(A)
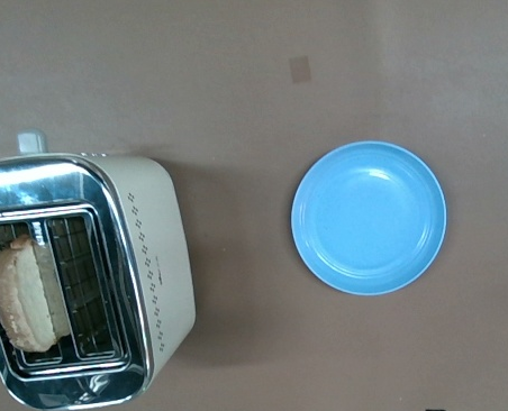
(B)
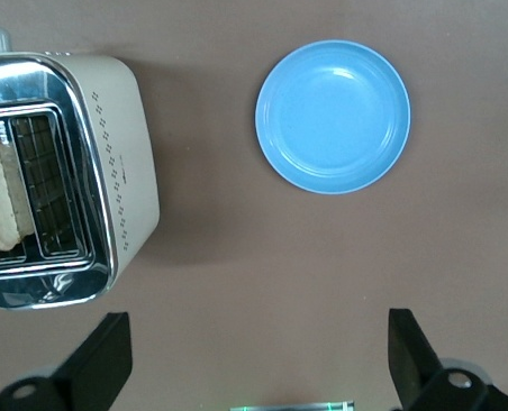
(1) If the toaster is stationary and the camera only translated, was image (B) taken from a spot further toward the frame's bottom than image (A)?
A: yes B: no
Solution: A
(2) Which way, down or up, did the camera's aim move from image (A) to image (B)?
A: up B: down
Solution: B
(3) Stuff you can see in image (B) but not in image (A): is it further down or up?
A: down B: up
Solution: A
